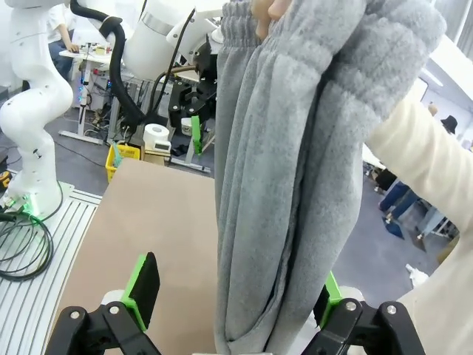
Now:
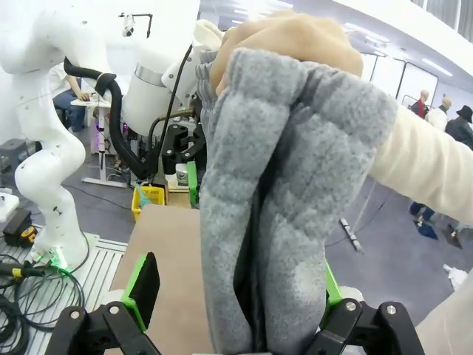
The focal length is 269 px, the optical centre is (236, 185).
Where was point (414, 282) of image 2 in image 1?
[376, 275]
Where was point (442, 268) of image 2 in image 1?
[404, 268]
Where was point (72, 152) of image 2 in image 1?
[61, 94]
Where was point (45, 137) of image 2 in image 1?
[35, 76]
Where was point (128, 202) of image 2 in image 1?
[102, 159]
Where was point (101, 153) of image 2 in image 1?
[82, 107]
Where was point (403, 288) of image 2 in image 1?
[365, 280]
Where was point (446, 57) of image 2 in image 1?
[440, 67]
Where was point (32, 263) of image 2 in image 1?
[4, 208]
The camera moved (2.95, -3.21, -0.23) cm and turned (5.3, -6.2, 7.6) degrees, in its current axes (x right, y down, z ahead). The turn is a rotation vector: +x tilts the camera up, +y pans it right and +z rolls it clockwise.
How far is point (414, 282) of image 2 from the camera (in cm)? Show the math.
Same point in image 1: (376, 275)
Lens distortion: too large to triangulate
Depth ≈ 193.0 cm
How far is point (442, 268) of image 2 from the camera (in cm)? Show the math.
Same point in image 1: (404, 268)
Lens distortion: too large to triangulate
Depth ≈ 210.5 cm
